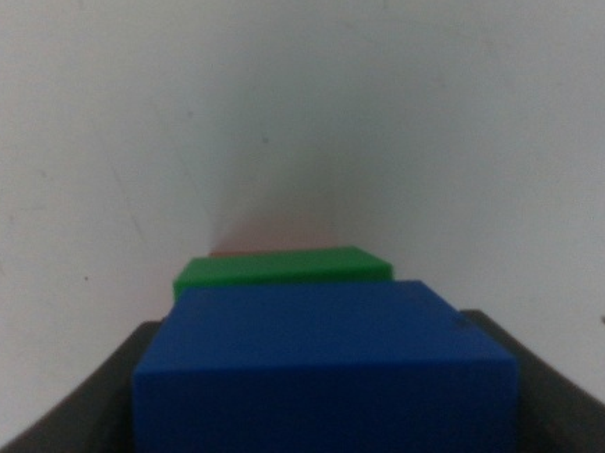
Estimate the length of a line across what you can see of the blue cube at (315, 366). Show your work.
Real size ≈ 5.7 cm
Endpoints: (136, 367), (516, 365)
Size in the image = √((516 - 136)² + (367 - 365)²) = 380 px
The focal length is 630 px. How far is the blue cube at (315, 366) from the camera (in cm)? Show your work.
Depth = focal length · real size / size in the image = 630 · 5.7 / 380 = 9.4 cm
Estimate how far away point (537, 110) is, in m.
0.251
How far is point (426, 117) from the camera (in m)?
0.247
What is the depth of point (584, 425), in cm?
7.8
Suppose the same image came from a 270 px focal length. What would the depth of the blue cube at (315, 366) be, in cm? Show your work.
Depth = focal length · real size / size in the image = 270 · 5.7 / 380 = 4.0 cm
